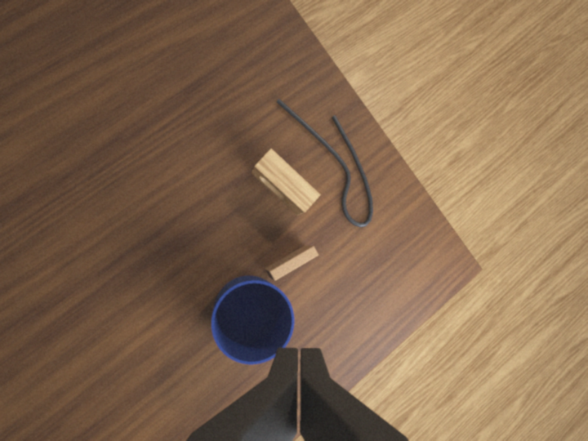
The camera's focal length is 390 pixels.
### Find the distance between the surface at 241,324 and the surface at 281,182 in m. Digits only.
0.184

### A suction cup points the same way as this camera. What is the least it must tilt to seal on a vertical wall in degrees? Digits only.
79

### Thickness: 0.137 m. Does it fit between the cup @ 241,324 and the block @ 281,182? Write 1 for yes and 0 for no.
0

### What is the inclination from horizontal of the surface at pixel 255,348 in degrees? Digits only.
89

